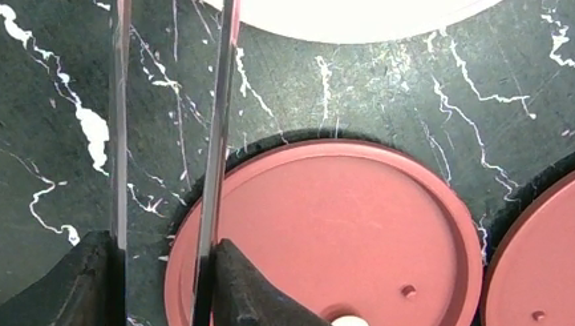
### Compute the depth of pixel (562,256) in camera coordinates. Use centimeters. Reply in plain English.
From where the picture was taken, pixel (562,256) is about 29.9 centimeters away.

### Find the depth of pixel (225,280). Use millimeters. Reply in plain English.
The camera sees pixel (225,280) at a depth of 108 millimeters.

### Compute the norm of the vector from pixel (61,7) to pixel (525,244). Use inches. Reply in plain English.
The direct distance between pixel (61,7) and pixel (525,244) works out to 9.2 inches.

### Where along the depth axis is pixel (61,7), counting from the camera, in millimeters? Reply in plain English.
From where the picture was taken, pixel (61,7) is about 218 millimeters away.

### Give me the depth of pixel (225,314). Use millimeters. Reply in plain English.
The depth of pixel (225,314) is 100 millimeters.

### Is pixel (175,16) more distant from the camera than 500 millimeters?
Nope

